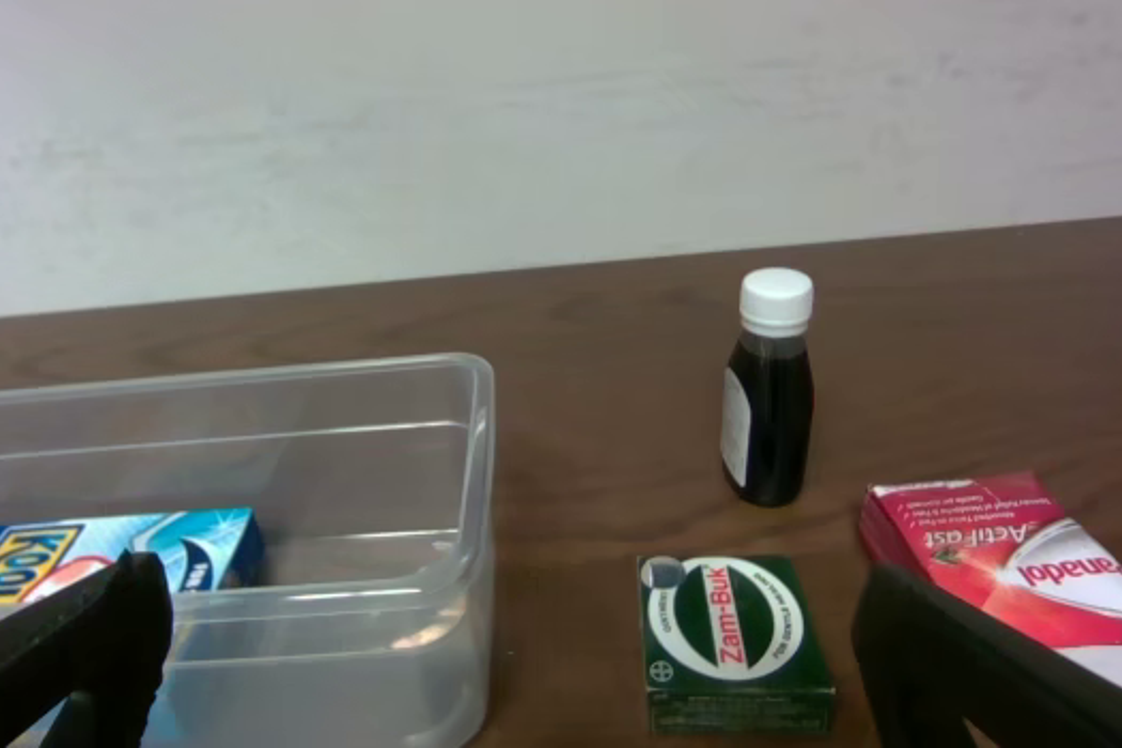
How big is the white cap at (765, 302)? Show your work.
Real size ≈ 2.8 cm
Opposite edges: (740, 302), (811, 302)
Size in the image = 811 - 740 = 71 px
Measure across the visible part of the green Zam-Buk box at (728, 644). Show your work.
Real size ≈ 6.1 cm
Opposite edges: (644, 644), (817, 644)
Size in the image = 817 - 644 = 173 px
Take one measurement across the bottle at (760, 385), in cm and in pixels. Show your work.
Real size ≈ 3.8 cm
Opposite edges: (726, 384), (814, 389)
Size in the image = √((814 - 726)² + (389 - 384)²) = 88 px
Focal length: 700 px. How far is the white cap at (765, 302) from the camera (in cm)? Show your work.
Distance = focal length × real size / size in the image = 700 × 2.8 / 71 = 27.6 cm
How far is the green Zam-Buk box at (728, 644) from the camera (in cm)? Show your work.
Distance = focal length × real size / size in the image = 700 × 6.1 / 173 = 24.7 cm
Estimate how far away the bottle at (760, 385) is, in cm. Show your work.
Distance = focal length × real size / size in the image = 700 × 3.8 / 88 = 30.2 cm
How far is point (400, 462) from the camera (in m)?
0.32
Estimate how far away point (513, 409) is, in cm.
43.6
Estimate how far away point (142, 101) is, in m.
0.54
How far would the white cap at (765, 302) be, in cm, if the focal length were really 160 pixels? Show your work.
Distance = focal length × real size / size in the image = 160 × 2.8 / 71 = 6.3 cm
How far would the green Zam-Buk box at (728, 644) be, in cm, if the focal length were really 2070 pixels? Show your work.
Distance = focal length × real size / size in the image = 2070 × 6.1 / 173 = 73.0 cm
